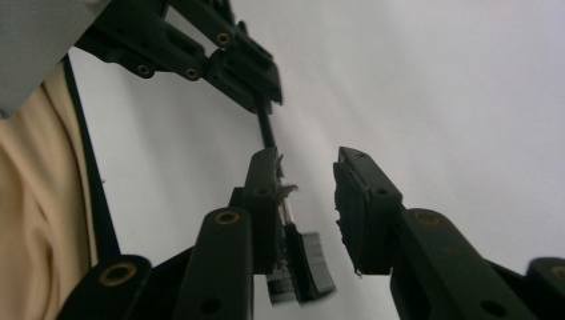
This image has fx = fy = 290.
Out of the spot at (153, 158) and the spot at (516, 126), which is closer in? Answer: the spot at (516, 126)
Out of the spot at (471, 138) and the spot at (208, 27), which is closer in? Answer: the spot at (208, 27)
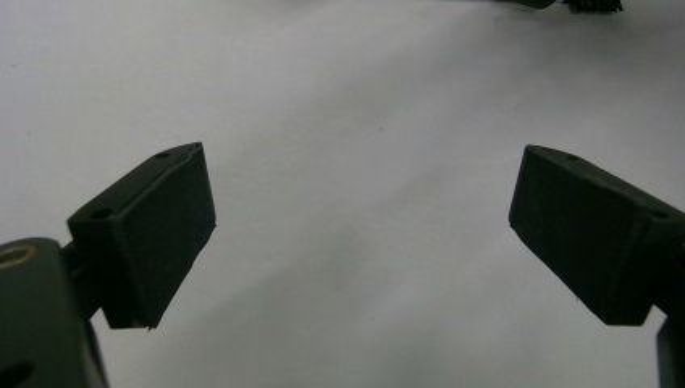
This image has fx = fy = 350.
Out of the spot at (577, 165) and the spot at (113, 60), which is closer in? Answer: the spot at (577, 165)
Out of the spot at (443, 311) and the spot at (102, 278), which is closer in? Answer: the spot at (102, 278)
